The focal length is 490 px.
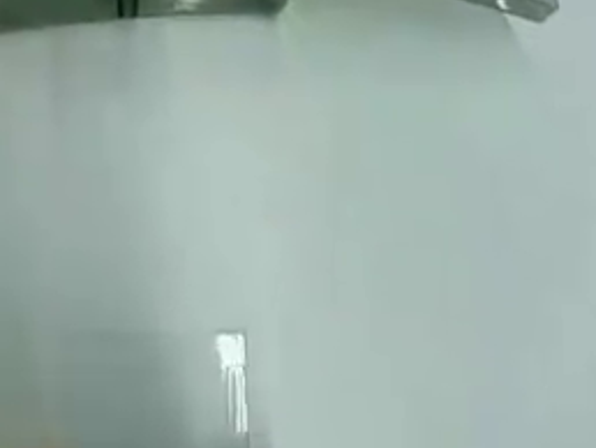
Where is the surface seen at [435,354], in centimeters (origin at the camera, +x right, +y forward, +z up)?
(4.4, 14.4, -3.9)

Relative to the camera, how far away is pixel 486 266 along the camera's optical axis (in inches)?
6.27

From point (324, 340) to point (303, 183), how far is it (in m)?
0.046

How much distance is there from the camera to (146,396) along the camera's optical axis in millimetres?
116

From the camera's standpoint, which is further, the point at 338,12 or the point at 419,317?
the point at 338,12

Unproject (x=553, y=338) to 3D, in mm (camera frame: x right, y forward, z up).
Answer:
(98, 161, -39)

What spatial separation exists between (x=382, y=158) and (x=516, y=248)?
0.198ft

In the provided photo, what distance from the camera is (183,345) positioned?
4.84 inches

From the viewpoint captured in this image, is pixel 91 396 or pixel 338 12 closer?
pixel 91 396

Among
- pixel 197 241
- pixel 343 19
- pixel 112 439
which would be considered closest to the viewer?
pixel 112 439

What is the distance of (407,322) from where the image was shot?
0.473 ft

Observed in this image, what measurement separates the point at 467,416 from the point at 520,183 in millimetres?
87

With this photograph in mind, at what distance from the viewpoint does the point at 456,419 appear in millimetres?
141

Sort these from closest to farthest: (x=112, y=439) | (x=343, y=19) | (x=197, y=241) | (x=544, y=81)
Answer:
(x=112, y=439) < (x=197, y=241) < (x=343, y=19) < (x=544, y=81)

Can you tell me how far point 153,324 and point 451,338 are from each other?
9.2cm

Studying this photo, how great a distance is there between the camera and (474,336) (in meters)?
0.150

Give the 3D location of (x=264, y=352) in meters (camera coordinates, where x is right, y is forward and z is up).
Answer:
(-0.008, 0.129, -0.034)

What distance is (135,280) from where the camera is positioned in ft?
0.407

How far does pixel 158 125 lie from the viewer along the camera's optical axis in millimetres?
139

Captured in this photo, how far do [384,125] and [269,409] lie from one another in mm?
98

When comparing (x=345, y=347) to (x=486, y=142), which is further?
(x=486, y=142)

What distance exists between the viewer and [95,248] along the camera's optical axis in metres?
0.123

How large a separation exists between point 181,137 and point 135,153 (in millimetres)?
15
